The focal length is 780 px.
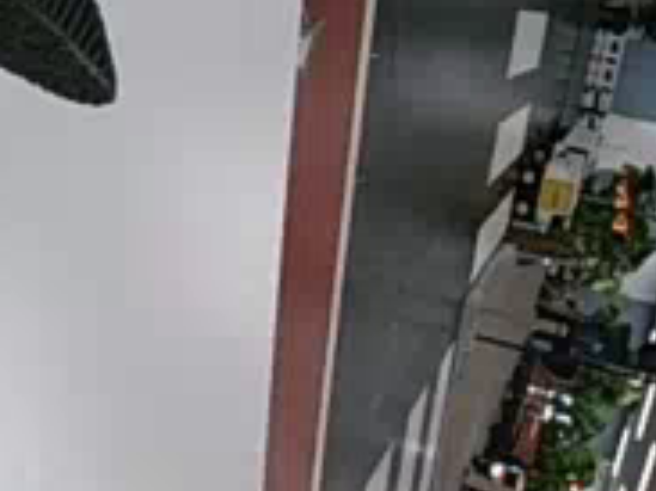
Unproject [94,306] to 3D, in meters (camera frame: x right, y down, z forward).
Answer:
(-0.108, 0.030, 0.381)

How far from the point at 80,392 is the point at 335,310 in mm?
3113

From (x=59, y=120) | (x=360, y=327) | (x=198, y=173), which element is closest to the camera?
(x=59, y=120)

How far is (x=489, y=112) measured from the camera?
5866mm

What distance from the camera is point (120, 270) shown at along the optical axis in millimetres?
393

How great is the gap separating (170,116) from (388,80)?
3152 millimetres

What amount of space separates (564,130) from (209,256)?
11363 mm

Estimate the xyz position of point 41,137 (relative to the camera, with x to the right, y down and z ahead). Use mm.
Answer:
(-111, -41, 324)

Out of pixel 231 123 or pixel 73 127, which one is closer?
pixel 73 127

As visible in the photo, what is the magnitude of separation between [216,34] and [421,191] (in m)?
4.049

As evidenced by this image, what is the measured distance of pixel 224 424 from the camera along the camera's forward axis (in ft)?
1.779

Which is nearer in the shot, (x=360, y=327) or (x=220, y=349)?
(x=220, y=349)

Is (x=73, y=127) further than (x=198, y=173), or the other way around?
(x=198, y=173)

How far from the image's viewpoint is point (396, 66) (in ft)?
11.600

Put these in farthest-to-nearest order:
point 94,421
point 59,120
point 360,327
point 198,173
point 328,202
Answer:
point 360,327 → point 328,202 → point 198,173 → point 94,421 → point 59,120

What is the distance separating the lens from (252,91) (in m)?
0.483

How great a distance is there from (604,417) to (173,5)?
11.579 m

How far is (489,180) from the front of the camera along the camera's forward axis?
6.551 meters

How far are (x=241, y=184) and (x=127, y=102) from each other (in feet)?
0.436

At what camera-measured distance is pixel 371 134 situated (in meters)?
3.422

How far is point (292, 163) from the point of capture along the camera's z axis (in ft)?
8.856

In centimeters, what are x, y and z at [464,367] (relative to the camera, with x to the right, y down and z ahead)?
(128.8, 114.6, 713.9)

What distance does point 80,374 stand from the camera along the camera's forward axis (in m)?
0.380
